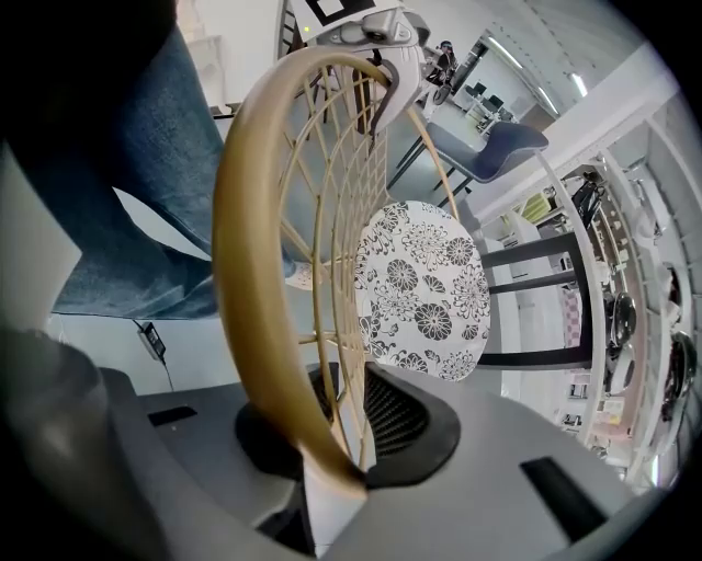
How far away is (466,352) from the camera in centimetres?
32.4

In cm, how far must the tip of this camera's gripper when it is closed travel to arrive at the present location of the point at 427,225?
39.3

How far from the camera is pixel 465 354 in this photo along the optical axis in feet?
1.051

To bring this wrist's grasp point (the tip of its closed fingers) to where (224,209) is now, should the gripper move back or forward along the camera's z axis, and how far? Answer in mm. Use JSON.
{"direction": "back", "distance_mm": 64}

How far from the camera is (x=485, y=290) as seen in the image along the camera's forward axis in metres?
0.391

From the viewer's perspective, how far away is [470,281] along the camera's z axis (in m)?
0.395

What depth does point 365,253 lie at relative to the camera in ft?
1.021

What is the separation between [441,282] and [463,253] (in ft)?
0.375

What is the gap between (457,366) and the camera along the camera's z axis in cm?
30.0

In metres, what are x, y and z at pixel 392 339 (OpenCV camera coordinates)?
(0.078, 0.108, 0.298)

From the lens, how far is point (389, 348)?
0.286m

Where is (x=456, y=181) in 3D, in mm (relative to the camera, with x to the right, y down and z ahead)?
(946, -898, 1193)

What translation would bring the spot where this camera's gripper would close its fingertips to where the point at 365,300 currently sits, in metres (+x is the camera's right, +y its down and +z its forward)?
(0.035, -0.018, 0.193)

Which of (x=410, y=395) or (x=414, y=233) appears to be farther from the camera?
(x=414, y=233)

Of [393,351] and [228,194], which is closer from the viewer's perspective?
[228,194]

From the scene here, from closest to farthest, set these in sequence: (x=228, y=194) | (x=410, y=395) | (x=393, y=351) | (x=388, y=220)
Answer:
(x=228, y=194) → (x=410, y=395) → (x=393, y=351) → (x=388, y=220)

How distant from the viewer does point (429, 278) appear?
0.378 m

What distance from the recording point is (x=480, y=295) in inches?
15.29

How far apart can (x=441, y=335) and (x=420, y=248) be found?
21.2 cm

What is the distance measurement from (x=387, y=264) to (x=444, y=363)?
0.792 feet

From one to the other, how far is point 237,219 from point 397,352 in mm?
310

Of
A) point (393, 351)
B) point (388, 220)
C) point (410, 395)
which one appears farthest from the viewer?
point (388, 220)

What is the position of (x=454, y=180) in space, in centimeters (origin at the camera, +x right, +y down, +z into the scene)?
(92.3, -90.4, 119.1)

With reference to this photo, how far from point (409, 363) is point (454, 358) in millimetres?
125

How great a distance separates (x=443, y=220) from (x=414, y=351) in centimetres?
33.1

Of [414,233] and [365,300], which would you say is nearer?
[365,300]

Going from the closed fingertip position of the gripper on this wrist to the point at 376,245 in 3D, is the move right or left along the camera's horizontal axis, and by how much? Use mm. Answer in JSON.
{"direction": "right", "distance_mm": 60}
